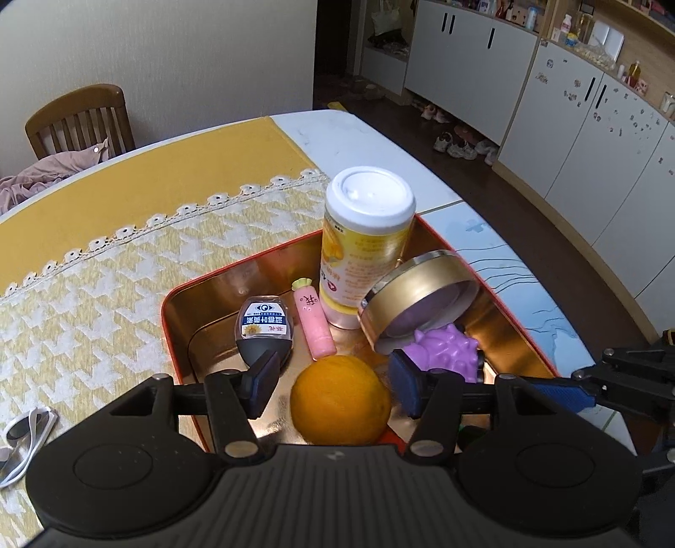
Q: For the surface at (504, 216) and the surface at (398, 154), which is farther from the camera?
A: It would be the surface at (504, 216).
Q: How far apart are the surface at (495, 302) and the surface at (98, 262) in real space, point to point?
A: Somewhere around 0.345 m.
Q: Estimate the camera's range to the surface at (495, 302).
A: About 0.181 m from the camera.
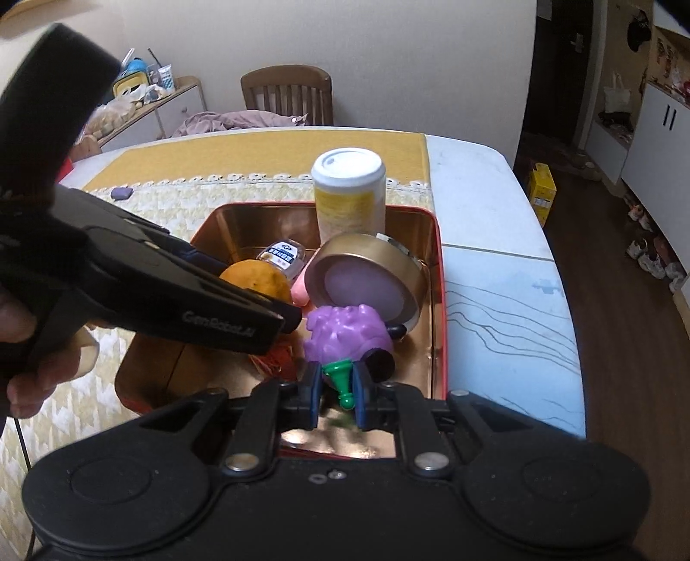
Q: For the surface at (471, 555) and the surface at (503, 48), which is farther from the camera?
A: It would be the surface at (503, 48).
Q: How far apart are the surface at (571, 374) and the surface at (185, 118) in real space, point to point?
A: Somewhere around 1.368 m.
Q: Estimate the camera's range to the surface at (311, 492).
A: About 0.049 m from the camera.
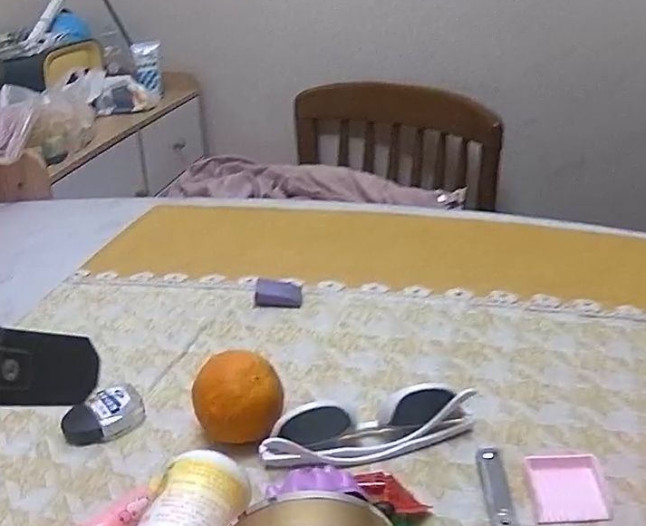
Q: For the surface at (163, 359) and the surface at (493, 18), which is farther from the camera?
A: It would be the surface at (493, 18).
Q: How far apart are the surface at (479, 113) and the surface at (154, 311) in real space, point to point?
A: Somewhere around 0.774 m.
Q: Estimate the camera's range to the surface at (471, 147).
A: About 1.215 m from the camera.
